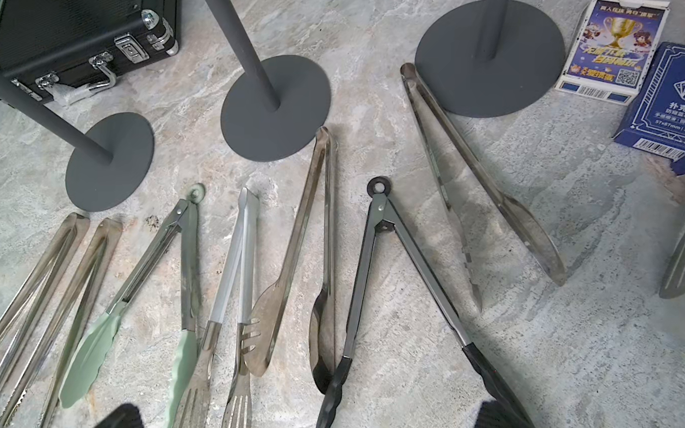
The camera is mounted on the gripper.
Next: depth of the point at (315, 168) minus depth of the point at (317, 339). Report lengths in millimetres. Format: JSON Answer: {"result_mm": 67}
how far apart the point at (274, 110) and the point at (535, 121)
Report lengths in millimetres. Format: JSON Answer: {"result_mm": 273}
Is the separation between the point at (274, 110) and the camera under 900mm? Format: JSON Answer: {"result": true}
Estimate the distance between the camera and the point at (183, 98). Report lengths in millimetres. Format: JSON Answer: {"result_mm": 447}
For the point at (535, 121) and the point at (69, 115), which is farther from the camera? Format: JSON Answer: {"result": "point at (69, 115)"}
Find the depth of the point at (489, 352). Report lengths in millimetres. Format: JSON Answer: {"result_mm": 292}
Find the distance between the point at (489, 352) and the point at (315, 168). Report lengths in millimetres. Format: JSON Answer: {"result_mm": 225}
